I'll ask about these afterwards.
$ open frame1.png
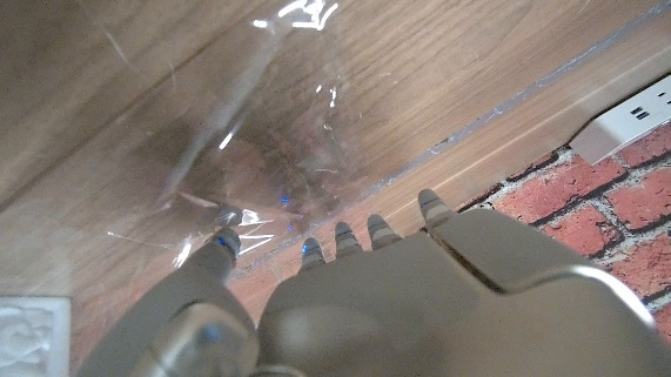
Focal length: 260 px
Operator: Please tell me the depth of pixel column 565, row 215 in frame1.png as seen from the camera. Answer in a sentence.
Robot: In camera coordinates, pixel column 565, row 215 in frame1.png has a depth of 42.1 centimetres.
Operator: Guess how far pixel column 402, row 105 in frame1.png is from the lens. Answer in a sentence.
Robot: The camera depth at pixel column 402, row 105 in frame1.png is 14.4 centimetres.
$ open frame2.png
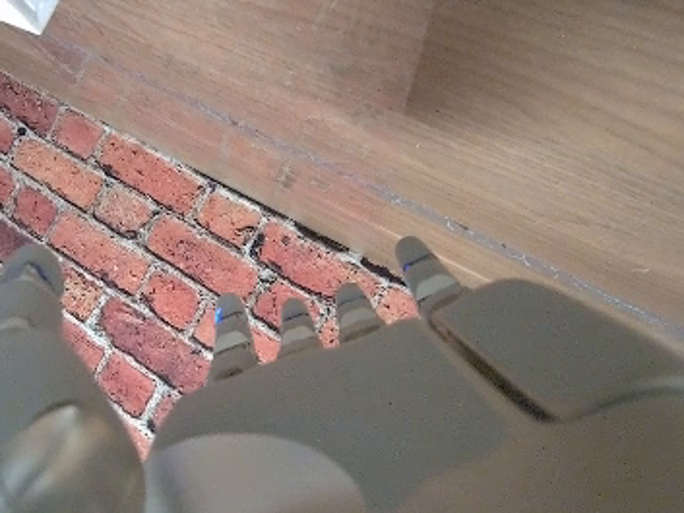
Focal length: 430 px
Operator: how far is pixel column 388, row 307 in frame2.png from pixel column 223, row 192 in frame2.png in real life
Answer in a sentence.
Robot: The estimated distance from pixel column 388, row 307 in frame2.png to pixel column 223, row 192 in frame2.png is 27.7 centimetres.
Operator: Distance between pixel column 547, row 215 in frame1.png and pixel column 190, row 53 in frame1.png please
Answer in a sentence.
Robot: Going straight from pixel column 547, row 215 in frame1.png to pixel column 190, row 53 in frame1.png covers 51.6 centimetres.
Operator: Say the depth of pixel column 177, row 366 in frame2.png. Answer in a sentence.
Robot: Pixel column 177, row 366 in frame2.png has a depth from the camera of 58.7 centimetres.
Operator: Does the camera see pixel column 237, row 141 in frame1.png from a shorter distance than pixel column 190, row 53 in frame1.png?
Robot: no
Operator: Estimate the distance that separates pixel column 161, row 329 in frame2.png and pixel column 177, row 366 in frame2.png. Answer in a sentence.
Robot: The distance separating pixel column 161, row 329 in frame2.png and pixel column 177, row 366 in frame2.png is roughly 5.4 centimetres.
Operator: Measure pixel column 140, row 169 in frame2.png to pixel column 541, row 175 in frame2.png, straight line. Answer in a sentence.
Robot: The direct distance between pixel column 140, row 169 in frame2.png and pixel column 541, row 175 in frame2.png works out to 55.8 centimetres.
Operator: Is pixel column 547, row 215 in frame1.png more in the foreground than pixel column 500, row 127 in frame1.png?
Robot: no
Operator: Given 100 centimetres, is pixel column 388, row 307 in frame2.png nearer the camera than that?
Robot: yes
